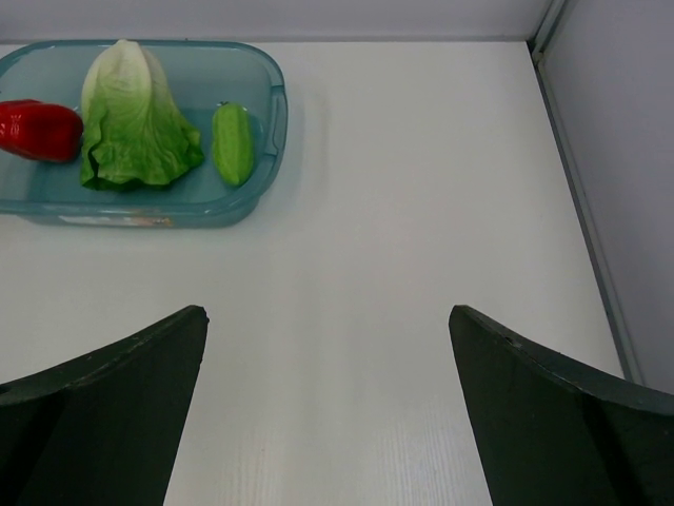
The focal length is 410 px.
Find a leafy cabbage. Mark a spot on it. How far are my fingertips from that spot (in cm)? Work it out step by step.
Where the fingertips would meet: pixel (326, 312), depth ≈ 14.9 cm
Leafy cabbage: pixel (139, 139), depth ≈ 45.7 cm
Forward = object depth - fingertip depth = 45.7 - 14.9 = 30.8 cm
Right of the fingertips ≈ -21.6 cm
Down from the fingertips ≈ -15.0 cm
Total distance = √(forward² + right² + down²) = √(30.8² + (-21.6)² + (-15.0)²) = 40.5 cm
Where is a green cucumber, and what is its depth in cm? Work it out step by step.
Pixel: (233, 134)
Edge pixels: (213, 144), (253, 144)
Apparent size = 253 - 213 = 40 px
Physical size ≈ 4.7 cm
Distance from the camera = focal length · physical size / apparent size = 410 · 4.7 / 40 = 48.2 cm
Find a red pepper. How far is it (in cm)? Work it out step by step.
Pixel: (38, 131)
Edge pixels: (34, 159), (44, 102)
Apparent size = √((44 - 34)² + (159 - 102)²) = 58 px
Physical size ≈ 6.8 cm
Distance from the camera = focal length · physical size / apparent size = 410 · 6.8 / 58 = 48.1 cm
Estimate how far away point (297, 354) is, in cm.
43.2
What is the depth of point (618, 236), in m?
0.48
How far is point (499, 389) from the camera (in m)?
0.11
